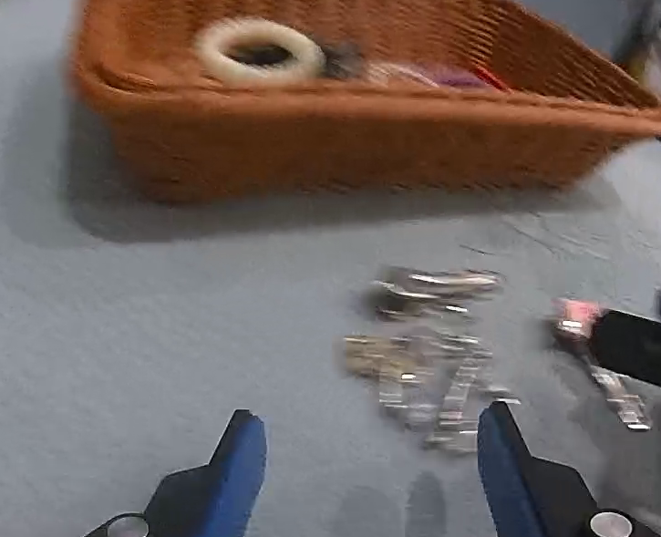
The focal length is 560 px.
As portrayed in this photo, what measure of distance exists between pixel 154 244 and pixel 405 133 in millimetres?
103

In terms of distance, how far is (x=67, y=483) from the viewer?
127 millimetres

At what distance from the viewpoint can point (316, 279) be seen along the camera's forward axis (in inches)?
7.92

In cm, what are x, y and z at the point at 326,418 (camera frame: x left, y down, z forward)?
(0.1, 4.3, 15.7)

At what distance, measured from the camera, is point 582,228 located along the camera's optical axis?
0.860 feet

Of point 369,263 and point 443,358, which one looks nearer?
point 443,358

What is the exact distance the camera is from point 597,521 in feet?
0.234

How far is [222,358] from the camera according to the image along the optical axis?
0.167 meters

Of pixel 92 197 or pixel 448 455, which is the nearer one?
pixel 448 455

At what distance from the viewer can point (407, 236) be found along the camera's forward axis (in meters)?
0.229

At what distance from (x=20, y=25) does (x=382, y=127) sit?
371 mm

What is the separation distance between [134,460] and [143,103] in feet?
0.339

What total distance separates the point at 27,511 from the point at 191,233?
0.120m

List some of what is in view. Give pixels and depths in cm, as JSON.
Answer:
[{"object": "pink clip", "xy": [575, 317], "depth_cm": 18.9}]

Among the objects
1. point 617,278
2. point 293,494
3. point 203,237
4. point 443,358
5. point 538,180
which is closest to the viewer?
point 293,494

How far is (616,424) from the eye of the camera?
168mm

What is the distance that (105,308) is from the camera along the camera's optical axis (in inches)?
6.85

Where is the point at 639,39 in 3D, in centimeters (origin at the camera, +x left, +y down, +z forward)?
(-30.1, -23.1, 46.2)
